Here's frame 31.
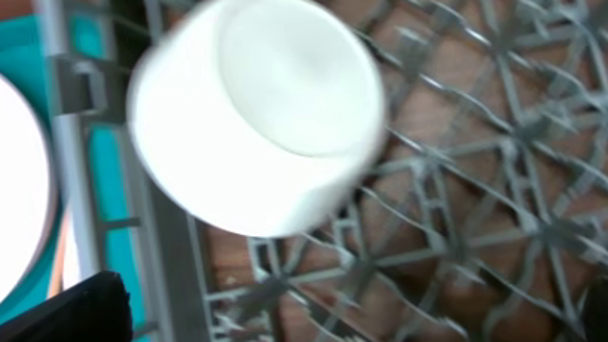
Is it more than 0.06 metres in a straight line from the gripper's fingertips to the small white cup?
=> yes
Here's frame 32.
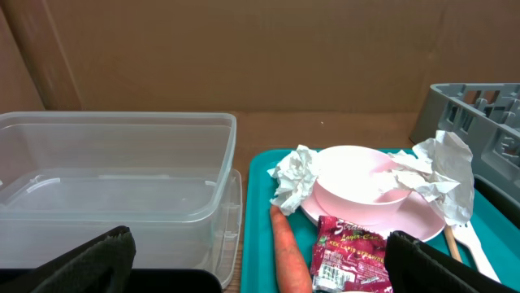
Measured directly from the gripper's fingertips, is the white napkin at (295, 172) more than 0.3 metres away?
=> no
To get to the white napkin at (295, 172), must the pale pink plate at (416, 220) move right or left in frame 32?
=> left
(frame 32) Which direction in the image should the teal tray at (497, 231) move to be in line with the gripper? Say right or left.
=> left
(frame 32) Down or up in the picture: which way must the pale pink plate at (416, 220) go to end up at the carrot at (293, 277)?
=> down
